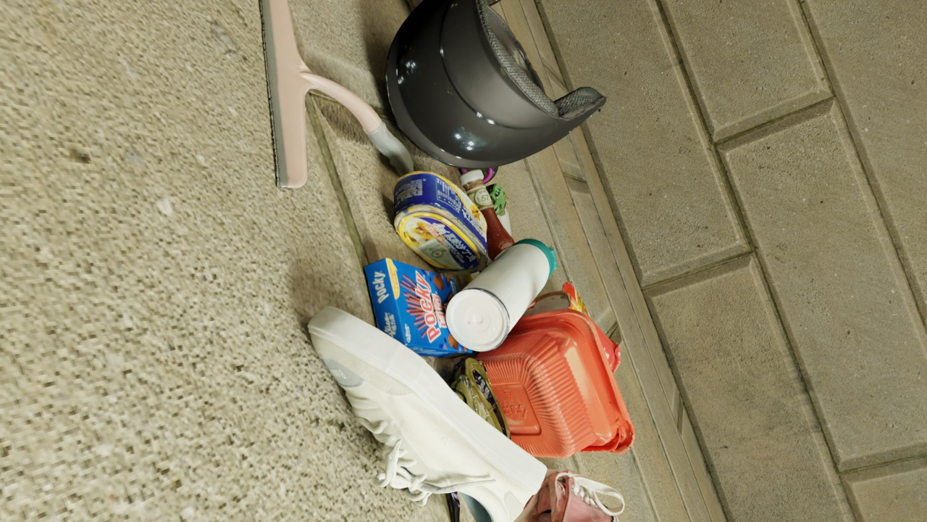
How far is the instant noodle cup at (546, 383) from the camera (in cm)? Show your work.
Edge pixels: (476, 357), (621, 357)
Physical size across the view ≈ 15.8 cm
Size in pixels = 621 − 476 = 145 px
Focal length ≈ 660 px
Distance = focal length × physical size ÷ size in pixels = 660 × 15.8 ÷ 145 = 71.9 cm
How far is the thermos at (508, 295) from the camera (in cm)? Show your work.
Edge pixels: (537, 239), (459, 344)
Physical size across the view ≈ 14.8 cm
Size in pixels = √((537 − 459)² + (344 − 239)²) = 131 px
Distance = focal length × physical size ÷ size in pixels = 660 × 14.8 ÷ 131 = 74.6 cm
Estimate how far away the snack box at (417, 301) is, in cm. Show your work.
Edge pixels: (365, 267), (471, 352)
Physical size across the view ≈ 13.6 cm
Size in pixels = √((471 − 365)² + (352 − 267)²) = 136 px
Distance = focal length × physical size ÷ size in pixels = 660 × 13.6 ÷ 136 = 66.0 cm
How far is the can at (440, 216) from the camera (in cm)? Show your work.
Edge pixels: (397, 180), (484, 268)
Physical size across the view ≈ 13.5 cm
Size in pixels = √((484 − 397)² + (268 − 180)²) = 124 px
Distance = focal length × physical size ÷ size in pixels = 660 × 13.5 ÷ 124 = 71.9 cm
